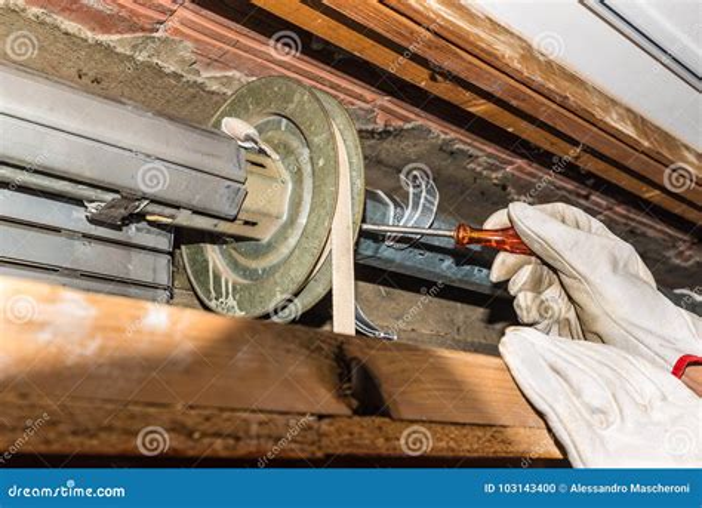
The span of the screwdriver from edge to edge is 2 cm.
The range from the camera to the circular metal disc at (304, 216) is 77 cm.
From where the picture was taken, the screwdriver is about 84 cm away.
